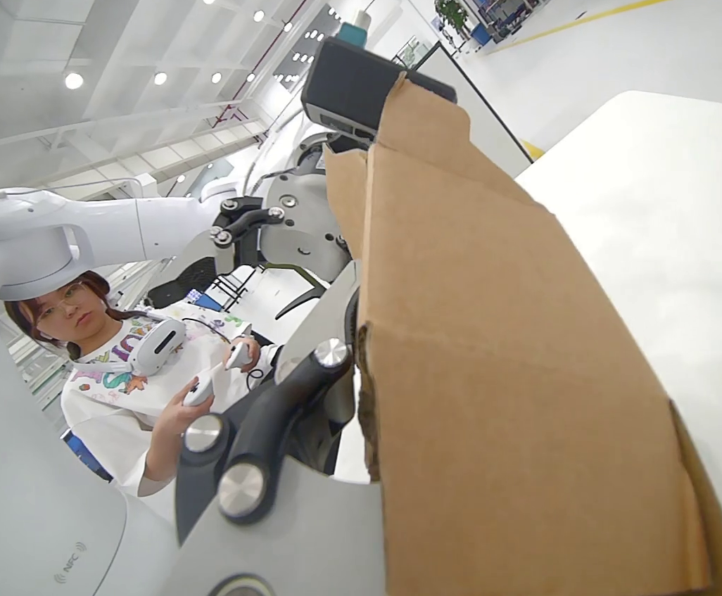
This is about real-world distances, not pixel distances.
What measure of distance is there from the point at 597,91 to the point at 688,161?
161.7cm

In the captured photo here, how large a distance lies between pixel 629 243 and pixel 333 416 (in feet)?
1.10

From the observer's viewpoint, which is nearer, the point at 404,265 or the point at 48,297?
the point at 404,265

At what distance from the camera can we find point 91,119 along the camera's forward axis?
4513 millimetres

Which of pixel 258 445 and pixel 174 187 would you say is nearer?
pixel 258 445

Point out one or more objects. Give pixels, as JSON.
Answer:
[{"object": "carton", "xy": [507, 358]}]

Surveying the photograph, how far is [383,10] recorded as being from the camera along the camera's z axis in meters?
4.56

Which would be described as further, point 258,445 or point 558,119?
point 558,119

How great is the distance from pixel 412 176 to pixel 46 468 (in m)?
0.49

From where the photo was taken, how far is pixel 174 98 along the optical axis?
5275 mm

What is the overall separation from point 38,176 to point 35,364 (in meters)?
2.45

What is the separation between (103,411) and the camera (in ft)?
2.69

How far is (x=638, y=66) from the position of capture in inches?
48.32

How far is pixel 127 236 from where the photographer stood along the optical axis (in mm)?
469

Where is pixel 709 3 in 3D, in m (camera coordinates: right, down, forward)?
(1.521, -1.266, 1.049)

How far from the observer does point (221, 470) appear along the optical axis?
0.07 meters

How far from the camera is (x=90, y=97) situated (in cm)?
423.4

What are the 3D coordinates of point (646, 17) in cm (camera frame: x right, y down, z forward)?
(149.3, -145.6, 136.3)
